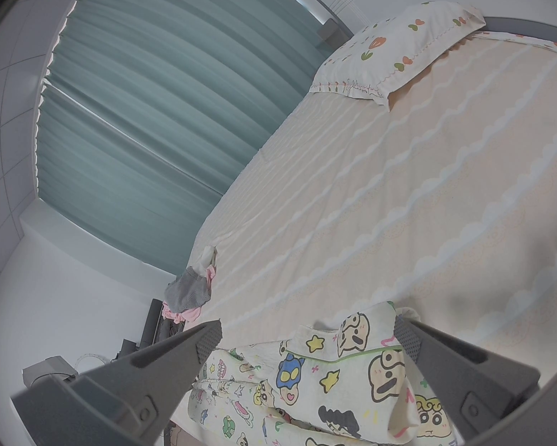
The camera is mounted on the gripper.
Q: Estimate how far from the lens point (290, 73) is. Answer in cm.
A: 117.5
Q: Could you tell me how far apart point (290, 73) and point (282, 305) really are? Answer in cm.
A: 154.4
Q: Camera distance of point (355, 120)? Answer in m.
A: 0.384
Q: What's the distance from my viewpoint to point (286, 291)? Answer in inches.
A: 11.9
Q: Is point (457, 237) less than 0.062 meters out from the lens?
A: nope
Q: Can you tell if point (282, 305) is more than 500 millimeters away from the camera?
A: nope
